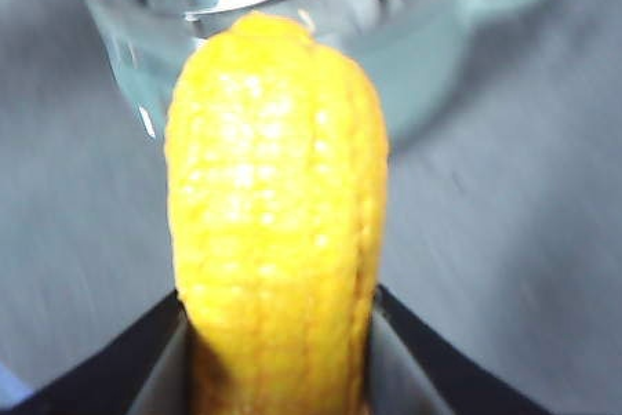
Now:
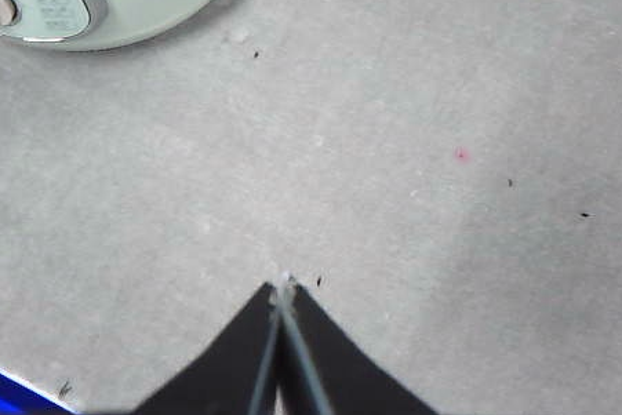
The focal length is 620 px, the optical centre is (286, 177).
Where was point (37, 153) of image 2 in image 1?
hidden
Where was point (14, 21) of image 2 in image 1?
hidden
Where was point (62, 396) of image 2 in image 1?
out of view
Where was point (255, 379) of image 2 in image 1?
on the gripper
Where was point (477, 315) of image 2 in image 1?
out of view
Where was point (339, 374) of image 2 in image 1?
on the gripper
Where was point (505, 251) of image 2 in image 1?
out of view
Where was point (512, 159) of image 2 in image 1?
out of view
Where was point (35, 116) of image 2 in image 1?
hidden
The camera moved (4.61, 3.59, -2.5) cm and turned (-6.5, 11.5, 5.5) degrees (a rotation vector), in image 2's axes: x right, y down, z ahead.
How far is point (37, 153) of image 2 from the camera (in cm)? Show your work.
Same point in image 1: hidden, so can't triangulate
Estimated depth ≈ 40.5 cm
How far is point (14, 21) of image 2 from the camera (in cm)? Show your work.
Same point in image 1: hidden, so can't triangulate
Estimated depth ≈ 35.7 cm
